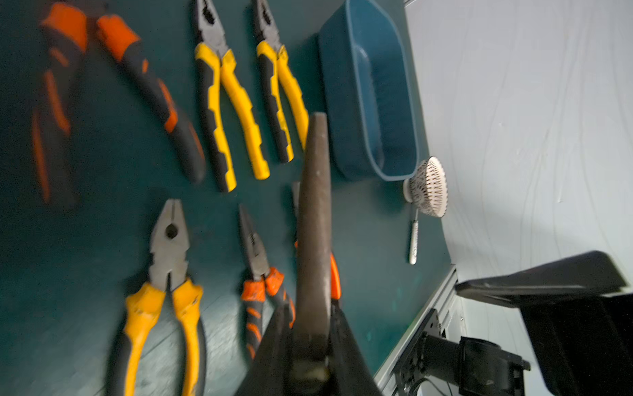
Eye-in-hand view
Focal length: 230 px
Prompt: Of the spot at pixel [534, 115] and the spot at pixel [176, 307], which lies nearer to the camera?
Response: spot at pixel [176, 307]

Prompt: Kindly provide the distance between the spot at pixel [534, 115] and the spot at pixel [424, 64]. Answer in m. Digits only.
Response: 0.281

Prompt: Less than 0.28 metres between the lens and the spot at pixel [424, 64]?
Response: no

Prompt: Guess how far the spot at pixel [199, 346] is from the lens. Answer in m. Digits only.
Response: 0.167

Prompt: depth of the spot at pixel [295, 29]
Answer in m. Digits only.
Response: 0.299

Prompt: Straight-line distance, the spot at pixel [218, 272] to the spot at pixel [295, 29]? Answer in m. Digits only.
Response: 0.295

Prompt: How much distance lies between the spot at pixel [176, 307] and the spot at pixel [199, 346], point to point? Answer in m. Digits only.
Response: 0.033

Prompt: what depth is the spot at pixel [218, 272] at
Answer in m. Digits only.
Response: 0.201

